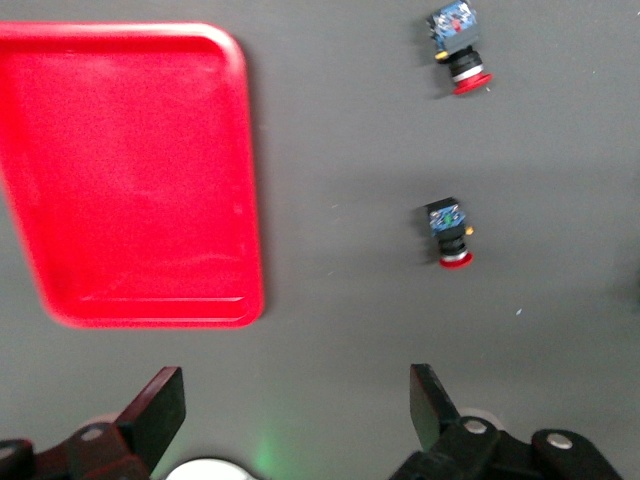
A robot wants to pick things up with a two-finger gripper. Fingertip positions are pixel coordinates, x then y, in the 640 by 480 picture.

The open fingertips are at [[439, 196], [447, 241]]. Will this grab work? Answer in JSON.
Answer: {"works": false, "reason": "finger_hits_object"}

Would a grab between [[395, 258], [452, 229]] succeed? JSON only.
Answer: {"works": false, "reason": "finger_hits_object"}

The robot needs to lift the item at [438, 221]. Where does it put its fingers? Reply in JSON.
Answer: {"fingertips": [[423, 240], [477, 223]]}

